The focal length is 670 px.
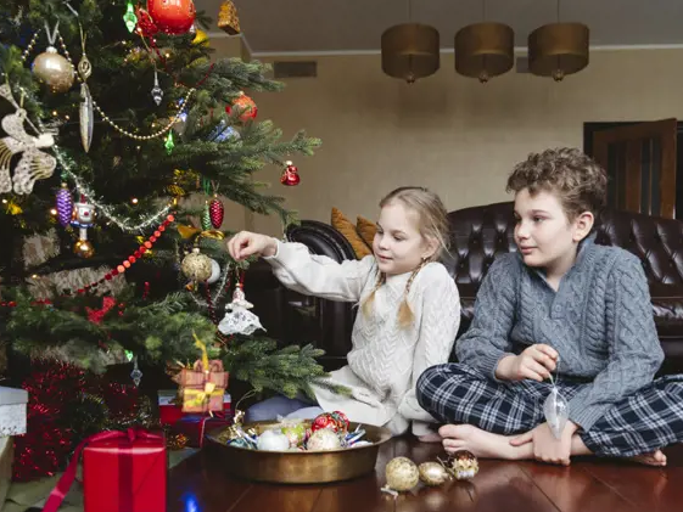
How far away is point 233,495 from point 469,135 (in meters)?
5.21

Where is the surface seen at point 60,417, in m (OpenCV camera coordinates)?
(-0.62, 0.36, 1.50)

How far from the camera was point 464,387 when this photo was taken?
1692 millimetres

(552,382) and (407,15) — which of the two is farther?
(407,15)

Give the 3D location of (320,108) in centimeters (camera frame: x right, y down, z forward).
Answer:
(-19, -136, 622)

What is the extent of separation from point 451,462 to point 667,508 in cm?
44

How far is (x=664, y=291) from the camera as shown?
2601 mm

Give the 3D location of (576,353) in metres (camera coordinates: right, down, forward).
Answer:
(0.59, 0.24, 1.67)

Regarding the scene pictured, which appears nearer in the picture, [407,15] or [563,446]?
[563,446]

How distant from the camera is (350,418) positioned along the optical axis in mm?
1802

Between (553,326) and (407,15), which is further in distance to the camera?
(407,15)

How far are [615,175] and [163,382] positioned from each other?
181 inches

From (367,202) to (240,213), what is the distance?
3.90ft

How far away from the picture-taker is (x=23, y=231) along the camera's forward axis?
1.56 meters

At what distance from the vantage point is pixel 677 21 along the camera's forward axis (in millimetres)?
5399

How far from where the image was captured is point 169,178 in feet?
5.18

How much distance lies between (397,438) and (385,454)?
0.17 meters

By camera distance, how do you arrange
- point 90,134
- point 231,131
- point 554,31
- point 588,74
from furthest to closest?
1. point 588,74
2. point 554,31
3. point 231,131
4. point 90,134

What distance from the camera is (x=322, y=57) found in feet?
20.3

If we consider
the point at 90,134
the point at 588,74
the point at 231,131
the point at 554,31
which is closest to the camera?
the point at 90,134

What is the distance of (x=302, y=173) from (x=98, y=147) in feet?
15.6

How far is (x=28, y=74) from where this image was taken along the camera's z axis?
118cm

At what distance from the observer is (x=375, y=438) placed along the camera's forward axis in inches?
60.3
